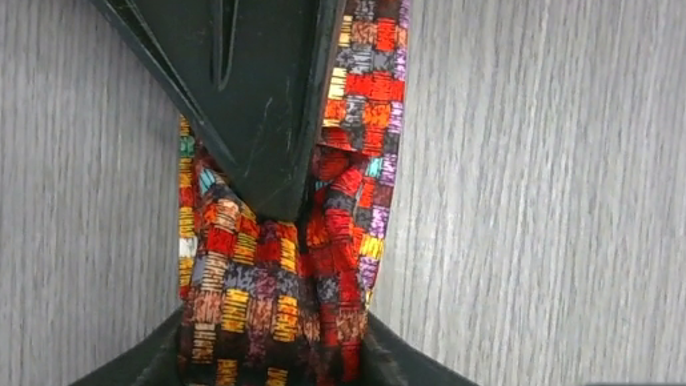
<question>my fingertips and the fabric near (277, 292): how far apart?
Options: 4.8cm | 3.0cm</question>
<answer>3.0cm</answer>
